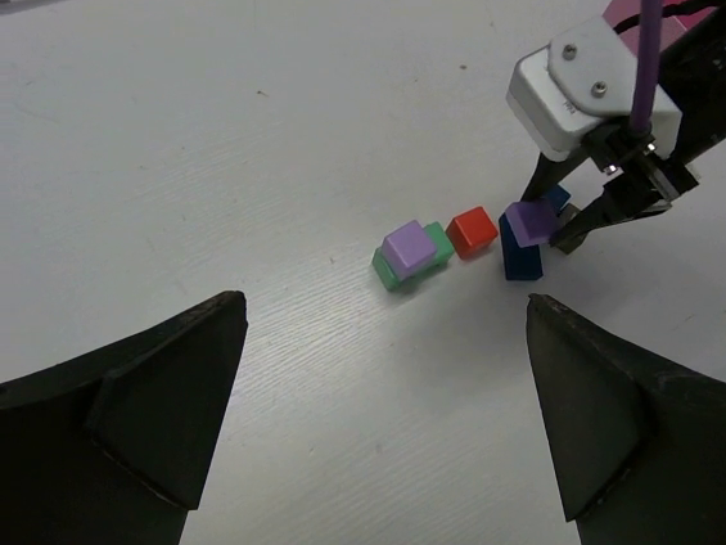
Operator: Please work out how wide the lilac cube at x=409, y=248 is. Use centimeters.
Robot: 3.5 cm
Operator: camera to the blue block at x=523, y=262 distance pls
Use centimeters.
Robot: 43.5 cm
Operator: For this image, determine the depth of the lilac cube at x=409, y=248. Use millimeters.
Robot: 372 mm
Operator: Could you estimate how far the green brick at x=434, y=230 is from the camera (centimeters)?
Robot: 41.5 cm
